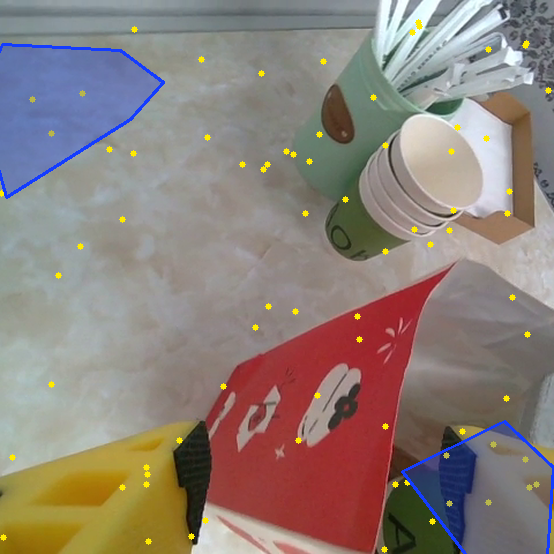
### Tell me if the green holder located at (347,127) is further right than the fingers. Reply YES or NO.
YES.

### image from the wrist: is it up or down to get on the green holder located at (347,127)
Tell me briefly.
Up in the wrist-cam view.

